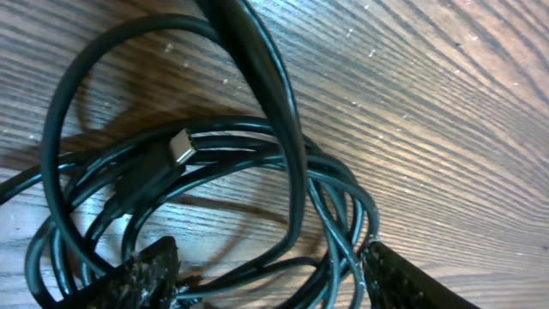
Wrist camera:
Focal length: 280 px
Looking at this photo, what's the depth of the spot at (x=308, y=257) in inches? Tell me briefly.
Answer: The camera is 5.9in from the spot at (x=308, y=257).
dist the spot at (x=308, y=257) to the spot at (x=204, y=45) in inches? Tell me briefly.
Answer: Close to 4.6in.
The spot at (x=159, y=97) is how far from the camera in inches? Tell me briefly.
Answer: Around 3.6in.
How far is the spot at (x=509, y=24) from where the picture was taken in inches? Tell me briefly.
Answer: 4.6in.
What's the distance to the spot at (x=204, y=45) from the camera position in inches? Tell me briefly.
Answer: It's about 3.5in away.
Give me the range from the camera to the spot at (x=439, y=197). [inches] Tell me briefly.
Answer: Somewhere near 6.3in.
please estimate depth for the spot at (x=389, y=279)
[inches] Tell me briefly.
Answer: Somewhere near 3.1in.
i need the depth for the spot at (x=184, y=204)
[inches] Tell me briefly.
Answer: I'd say 4.5in.
